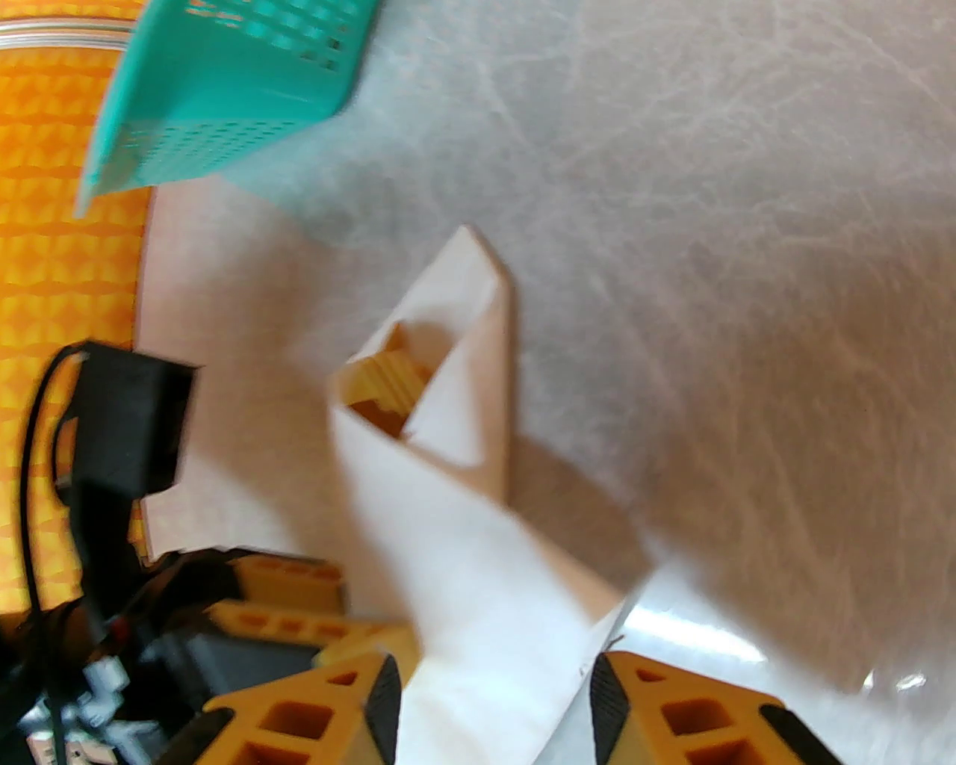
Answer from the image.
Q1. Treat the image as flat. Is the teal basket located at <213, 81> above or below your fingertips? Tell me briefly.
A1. In the image, the teal basket located at <213, 81> is above the fingertips.

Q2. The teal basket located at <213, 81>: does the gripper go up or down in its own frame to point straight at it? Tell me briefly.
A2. Go up.

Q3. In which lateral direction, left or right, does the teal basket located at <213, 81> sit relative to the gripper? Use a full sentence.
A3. In this image, the teal basket located at <213, 81> sits on the gripper's left.

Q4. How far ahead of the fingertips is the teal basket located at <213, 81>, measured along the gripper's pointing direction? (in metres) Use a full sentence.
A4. Projected onto the approach axis, the distance from the fingertips to the teal basket located at <213, 81> comes to 0.101 metres.

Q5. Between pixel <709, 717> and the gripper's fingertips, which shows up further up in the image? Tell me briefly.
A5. In the image, the gripper's fingertips appear further up.

